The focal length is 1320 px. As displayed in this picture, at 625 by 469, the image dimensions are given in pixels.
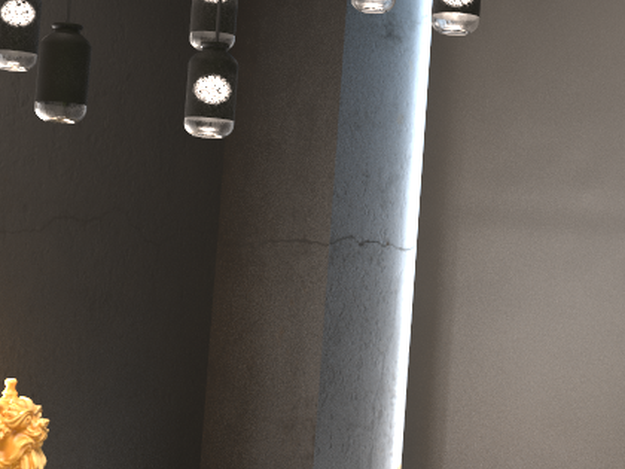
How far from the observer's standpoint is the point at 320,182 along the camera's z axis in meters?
4.99

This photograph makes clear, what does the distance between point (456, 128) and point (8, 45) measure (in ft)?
7.21

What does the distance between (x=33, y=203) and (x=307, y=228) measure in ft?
3.41

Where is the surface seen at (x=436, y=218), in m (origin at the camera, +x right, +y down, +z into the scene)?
(0.48, -0.07, 5.12)

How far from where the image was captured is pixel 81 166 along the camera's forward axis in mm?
4985

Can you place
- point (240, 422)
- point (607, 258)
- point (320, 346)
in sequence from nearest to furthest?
point (607, 258) < point (320, 346) < point (240, 422)

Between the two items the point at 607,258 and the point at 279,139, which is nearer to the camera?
the point at 607,258

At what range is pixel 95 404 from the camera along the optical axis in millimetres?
5089

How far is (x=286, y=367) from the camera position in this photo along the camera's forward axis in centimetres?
508

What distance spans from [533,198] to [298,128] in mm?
947

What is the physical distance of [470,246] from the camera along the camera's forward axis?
4988mm

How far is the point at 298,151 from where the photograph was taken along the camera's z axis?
5.09m

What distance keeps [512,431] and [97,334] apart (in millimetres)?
1598

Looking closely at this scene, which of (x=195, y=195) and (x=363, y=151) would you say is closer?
(x=363, y=151)

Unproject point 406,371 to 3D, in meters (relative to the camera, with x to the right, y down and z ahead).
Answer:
(0.37, 0.53, 5.24)

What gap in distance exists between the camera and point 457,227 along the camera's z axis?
16.5ft

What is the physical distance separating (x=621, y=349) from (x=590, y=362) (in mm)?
135

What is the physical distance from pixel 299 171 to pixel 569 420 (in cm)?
136

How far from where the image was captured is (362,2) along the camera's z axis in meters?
34.3

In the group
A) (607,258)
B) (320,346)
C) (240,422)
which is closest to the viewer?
(607,258)

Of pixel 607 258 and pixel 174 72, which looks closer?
pixel 607 258

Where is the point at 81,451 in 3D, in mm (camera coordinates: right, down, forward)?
(-890, 833, 5054)

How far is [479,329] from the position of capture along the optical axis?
16.2ft
